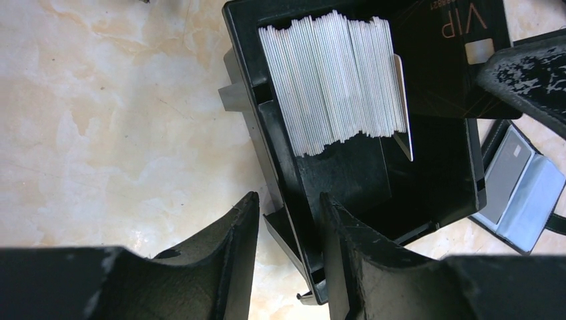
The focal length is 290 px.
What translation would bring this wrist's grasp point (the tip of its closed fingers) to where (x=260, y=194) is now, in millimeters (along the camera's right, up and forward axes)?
(-19, -5, 55)

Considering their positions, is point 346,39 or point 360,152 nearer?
point 346,39

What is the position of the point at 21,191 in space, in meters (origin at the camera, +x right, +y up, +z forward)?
(-0.142, -0.017, 0.152)

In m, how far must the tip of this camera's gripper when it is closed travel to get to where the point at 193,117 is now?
0.080

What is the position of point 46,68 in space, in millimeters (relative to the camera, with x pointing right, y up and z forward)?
(-125, 47, 147)

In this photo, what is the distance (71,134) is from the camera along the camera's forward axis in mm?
156

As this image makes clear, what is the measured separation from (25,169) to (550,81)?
232 millimetres

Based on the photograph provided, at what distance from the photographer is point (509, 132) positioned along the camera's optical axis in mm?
278

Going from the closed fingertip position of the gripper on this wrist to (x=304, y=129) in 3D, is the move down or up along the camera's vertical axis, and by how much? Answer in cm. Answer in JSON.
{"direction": "up", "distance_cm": 3.2}

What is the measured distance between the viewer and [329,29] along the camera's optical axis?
0.390ft

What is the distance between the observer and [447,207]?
0.640ft

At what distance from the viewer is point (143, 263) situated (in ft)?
0.126

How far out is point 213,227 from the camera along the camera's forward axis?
0.095 m

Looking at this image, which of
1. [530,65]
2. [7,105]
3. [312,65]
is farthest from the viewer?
[7,105]

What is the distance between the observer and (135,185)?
0.173 metres

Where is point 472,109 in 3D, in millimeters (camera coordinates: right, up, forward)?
(76, 21, 117)

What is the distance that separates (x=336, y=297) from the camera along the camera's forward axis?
3.75 inches

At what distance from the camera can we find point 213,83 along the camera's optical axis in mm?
179

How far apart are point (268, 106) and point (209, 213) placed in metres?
0.107

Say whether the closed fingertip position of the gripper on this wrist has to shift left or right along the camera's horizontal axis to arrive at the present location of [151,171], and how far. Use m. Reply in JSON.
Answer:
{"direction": "left", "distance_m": 0.083}

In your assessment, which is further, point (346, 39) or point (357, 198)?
point (357, 198)

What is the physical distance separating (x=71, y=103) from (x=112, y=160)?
3.6cm

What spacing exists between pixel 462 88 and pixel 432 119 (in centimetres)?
6.3

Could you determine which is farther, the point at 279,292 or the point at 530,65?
the point at 279,292

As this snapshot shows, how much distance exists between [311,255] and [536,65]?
0.363 feet

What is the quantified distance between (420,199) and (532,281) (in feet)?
0.656

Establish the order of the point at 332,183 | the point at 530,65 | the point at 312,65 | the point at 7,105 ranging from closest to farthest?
1. the point at 530,65
2. the point at 312,65
3. the point at 7,105
4. the point at 332,183
